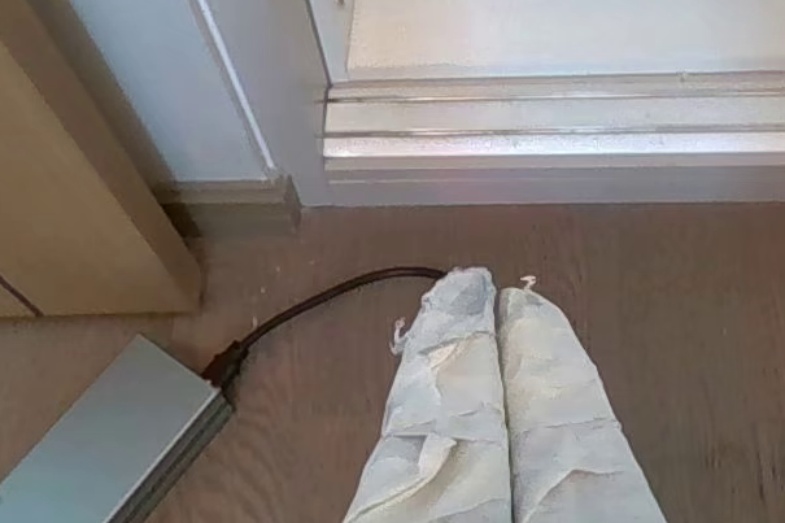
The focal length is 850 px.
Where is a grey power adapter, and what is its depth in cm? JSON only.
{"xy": [69, 506], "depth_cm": 67.7}
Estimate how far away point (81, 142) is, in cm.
55.8
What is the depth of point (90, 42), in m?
0.622
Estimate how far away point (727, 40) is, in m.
0.815
